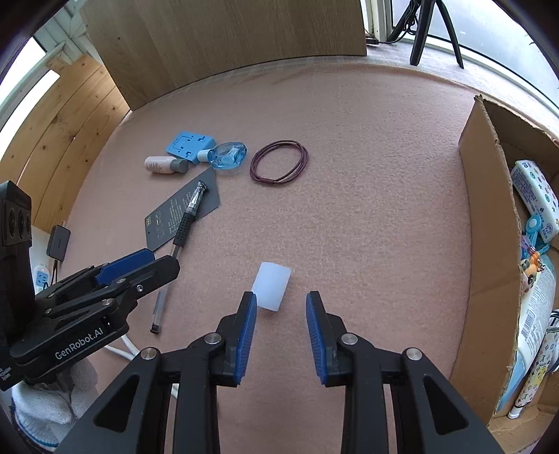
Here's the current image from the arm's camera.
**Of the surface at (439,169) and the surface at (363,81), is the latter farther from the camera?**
yes

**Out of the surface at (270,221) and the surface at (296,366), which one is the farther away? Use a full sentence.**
From the camera's viewpoint, the farther of the surface at (270,221) and the surface at (296,366) is the surface at (270,221).

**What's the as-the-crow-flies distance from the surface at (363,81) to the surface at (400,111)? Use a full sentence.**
Measured point to point, the surface at (363,81) and the surface at (400,111) are 2.8 inches apart.

